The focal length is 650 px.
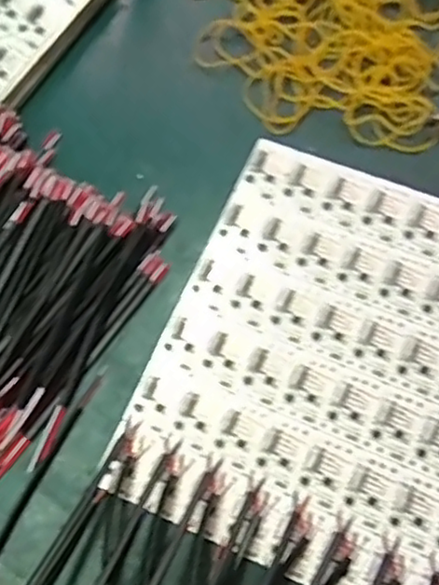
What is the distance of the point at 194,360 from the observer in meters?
0.376

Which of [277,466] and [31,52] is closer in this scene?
[277,466]

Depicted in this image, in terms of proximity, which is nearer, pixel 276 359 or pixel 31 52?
pixel 276 359

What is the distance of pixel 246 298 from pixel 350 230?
7.5 cm

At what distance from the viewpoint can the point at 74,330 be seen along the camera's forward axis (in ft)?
1.229

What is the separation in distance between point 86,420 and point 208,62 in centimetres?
24.9

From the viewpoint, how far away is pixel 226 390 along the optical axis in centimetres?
36.9

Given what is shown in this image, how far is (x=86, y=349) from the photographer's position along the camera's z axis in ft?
1.234

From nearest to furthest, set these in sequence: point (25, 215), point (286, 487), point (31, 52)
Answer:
point (286, 487) < point (25, 215) < point (31, 52)

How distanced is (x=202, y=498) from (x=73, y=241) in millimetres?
168

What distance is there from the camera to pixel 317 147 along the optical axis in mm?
424

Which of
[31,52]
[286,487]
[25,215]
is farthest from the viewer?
[31,52]

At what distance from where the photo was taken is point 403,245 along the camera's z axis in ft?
1.305

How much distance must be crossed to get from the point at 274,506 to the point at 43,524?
128 mm

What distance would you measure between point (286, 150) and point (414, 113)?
0.259 feet

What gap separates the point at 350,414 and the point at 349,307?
6.3 centimetres

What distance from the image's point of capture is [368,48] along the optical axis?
436 millimetres

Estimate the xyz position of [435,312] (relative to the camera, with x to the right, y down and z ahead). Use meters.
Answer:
(0.122, 0.013, 0.380)

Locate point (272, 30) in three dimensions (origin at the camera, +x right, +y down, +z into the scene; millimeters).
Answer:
(33, -165, 449)

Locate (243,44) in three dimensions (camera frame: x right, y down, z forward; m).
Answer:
(0.014, -0.158, 0.452)

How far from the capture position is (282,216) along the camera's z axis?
0.408 metres

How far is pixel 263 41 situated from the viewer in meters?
0.450

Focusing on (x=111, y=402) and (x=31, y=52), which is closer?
(x=111, y=402)
